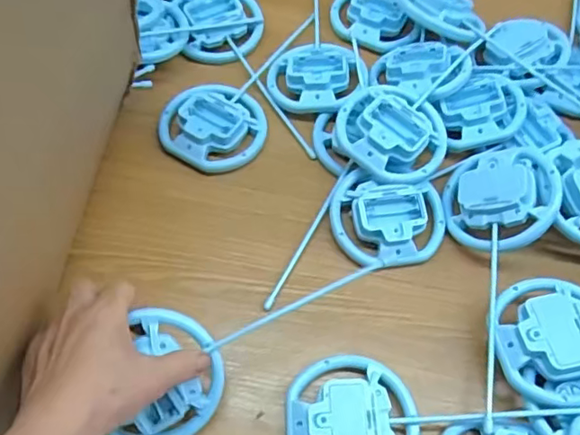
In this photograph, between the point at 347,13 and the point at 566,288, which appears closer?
the point at 566,288

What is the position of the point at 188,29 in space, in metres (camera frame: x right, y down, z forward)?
(-0.111, -0.206, 0.633)

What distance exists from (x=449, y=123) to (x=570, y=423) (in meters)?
0.295

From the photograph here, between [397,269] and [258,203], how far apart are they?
147 millimetres

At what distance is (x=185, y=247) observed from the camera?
533 millimetres

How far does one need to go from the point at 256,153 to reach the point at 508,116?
258mm

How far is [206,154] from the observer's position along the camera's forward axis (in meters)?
0.563

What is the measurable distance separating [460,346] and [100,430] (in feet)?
1.006

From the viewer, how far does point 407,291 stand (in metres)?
0.519

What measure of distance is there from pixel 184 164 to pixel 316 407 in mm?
270

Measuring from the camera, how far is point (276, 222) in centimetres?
55.1

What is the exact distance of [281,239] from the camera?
0.540 meters

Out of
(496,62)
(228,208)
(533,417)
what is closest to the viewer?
(533,417)

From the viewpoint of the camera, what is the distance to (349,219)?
53.0 centimetres

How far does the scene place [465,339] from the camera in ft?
1.636

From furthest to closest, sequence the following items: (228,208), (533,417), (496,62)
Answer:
(496,62)
(228,208)
(533,417)

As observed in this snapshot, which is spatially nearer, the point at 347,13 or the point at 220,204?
the point at 220,204

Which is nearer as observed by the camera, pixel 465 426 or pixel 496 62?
pixel 465 426

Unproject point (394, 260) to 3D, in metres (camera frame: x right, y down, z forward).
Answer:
(0.093, 0.038, 0.510)

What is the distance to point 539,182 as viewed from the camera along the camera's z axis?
512mm

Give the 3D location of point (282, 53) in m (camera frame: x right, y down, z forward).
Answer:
(-0.008, -0.182, 0.639)

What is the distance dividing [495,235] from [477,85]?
0.173 m

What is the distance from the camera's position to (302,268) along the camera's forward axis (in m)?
0.521
